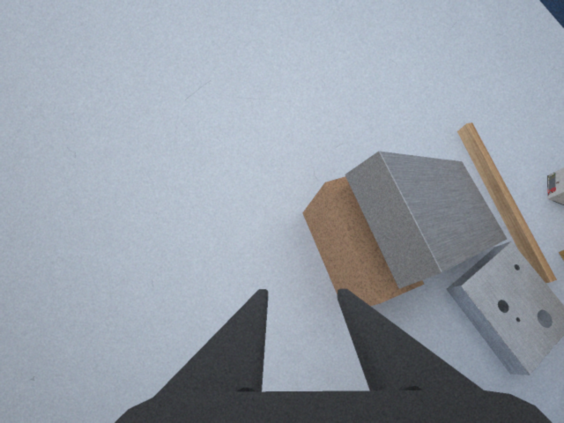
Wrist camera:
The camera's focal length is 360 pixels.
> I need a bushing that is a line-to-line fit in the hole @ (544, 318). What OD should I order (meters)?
0.015
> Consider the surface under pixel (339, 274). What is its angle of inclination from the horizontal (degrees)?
90
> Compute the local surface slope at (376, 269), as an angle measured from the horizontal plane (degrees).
0
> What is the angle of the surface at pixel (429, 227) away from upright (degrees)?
61
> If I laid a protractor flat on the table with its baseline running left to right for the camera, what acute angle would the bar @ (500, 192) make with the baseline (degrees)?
73
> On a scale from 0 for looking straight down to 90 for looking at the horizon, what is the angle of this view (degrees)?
25
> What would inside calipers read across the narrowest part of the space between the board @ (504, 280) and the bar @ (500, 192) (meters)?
0.010
